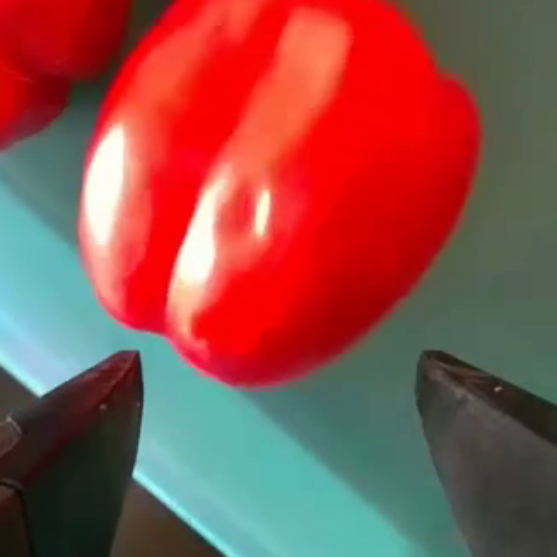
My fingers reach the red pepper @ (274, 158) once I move 0.4 centimeters to the left, 4.3 centimeters up and 0.1 centimeters back.
